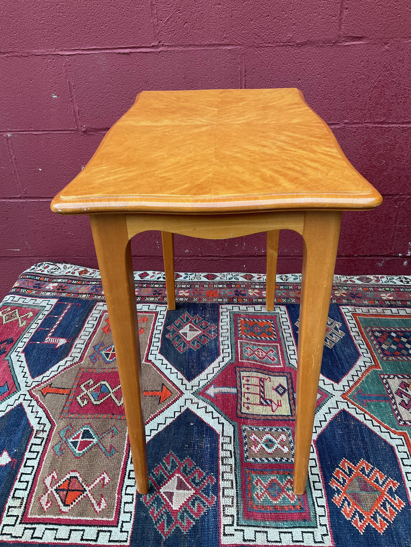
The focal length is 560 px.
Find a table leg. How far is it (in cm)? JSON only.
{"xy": [313, 327], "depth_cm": 82.5}
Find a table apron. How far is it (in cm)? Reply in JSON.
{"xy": [216, 224], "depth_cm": 76.4}
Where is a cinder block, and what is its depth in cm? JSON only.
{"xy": [142, 74], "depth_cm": 137.0}
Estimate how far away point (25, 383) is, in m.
1.207
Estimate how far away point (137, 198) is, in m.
0.726
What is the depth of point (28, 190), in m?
1.549
